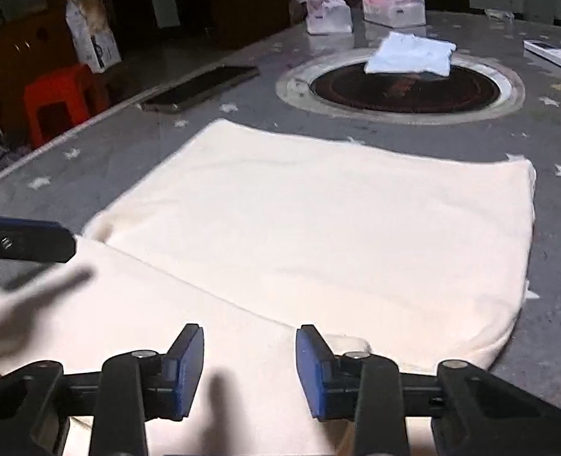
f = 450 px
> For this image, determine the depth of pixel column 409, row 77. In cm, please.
52.9 centimeters
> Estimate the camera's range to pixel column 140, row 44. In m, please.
4.436 meters
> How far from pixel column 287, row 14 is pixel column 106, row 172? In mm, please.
4076 millimeters
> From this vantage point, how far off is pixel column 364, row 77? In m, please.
0.544 meters
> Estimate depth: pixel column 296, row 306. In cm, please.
21.8 centimeters
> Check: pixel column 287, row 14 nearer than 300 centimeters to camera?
no
